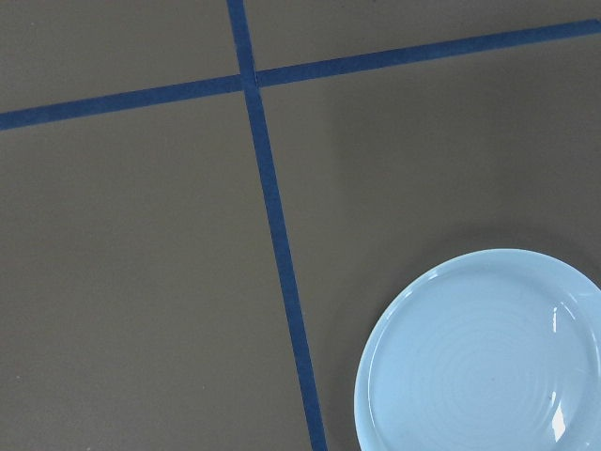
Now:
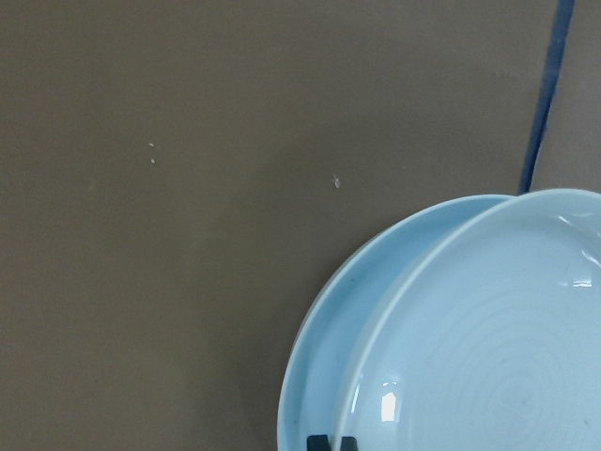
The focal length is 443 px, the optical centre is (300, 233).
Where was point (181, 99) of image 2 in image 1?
out of view
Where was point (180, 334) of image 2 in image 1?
out of view
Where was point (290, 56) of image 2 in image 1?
out of view
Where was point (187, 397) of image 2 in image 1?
out of view
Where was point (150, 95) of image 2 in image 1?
out of view
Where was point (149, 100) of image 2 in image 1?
out of view
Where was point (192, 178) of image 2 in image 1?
out of view
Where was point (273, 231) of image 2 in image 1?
out of view
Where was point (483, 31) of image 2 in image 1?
out of view
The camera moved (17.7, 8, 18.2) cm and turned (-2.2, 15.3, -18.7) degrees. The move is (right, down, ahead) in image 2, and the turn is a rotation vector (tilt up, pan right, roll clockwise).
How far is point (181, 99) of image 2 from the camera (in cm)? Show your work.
Same point in image 1: out of view, so can't triangulate
Estimated depth ≈ 16.9 cm
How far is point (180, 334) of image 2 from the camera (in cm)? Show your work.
Same point in image 1: out of view, so can't triangulate
Estimated depth ≈ 18.3 cm
